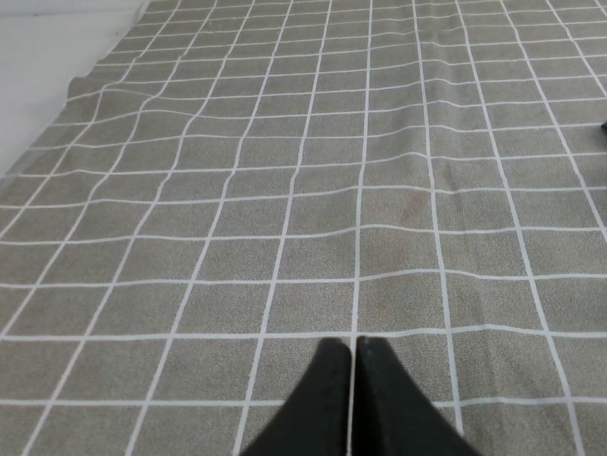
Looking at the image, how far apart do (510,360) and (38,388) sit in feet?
0.75

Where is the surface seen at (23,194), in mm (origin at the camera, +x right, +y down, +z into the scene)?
(-201, -24, 428)

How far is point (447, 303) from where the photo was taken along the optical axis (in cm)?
28.9

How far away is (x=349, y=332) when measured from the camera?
0.29 meters

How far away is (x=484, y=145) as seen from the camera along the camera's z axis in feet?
1.30

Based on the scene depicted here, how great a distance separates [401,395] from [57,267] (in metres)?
0.32

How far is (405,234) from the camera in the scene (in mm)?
333

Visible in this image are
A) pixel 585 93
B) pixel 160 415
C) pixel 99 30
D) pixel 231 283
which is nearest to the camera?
pixel 160 415

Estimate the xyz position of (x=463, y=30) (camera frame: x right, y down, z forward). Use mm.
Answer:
(155, -192, 550)

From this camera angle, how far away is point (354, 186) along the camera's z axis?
1.235 ft

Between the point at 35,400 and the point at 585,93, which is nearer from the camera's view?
the point at 35,400

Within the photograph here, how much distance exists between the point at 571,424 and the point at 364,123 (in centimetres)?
27.3

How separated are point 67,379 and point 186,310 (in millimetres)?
66

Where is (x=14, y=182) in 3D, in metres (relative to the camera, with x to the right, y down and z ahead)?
(-0.213, -0.033, 0.441)

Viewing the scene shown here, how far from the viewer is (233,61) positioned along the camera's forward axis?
0.56 m

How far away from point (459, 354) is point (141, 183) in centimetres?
26.0

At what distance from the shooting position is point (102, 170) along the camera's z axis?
0.44 metres

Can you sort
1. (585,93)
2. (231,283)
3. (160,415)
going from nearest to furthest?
(160,415) < (231,283) < (585,93)

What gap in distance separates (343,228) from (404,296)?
67 mm

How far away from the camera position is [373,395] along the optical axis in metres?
0.09

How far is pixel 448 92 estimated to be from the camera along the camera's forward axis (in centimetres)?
45.8

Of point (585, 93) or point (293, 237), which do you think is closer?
point (293, 237)

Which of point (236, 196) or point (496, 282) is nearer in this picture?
point (496, 282)
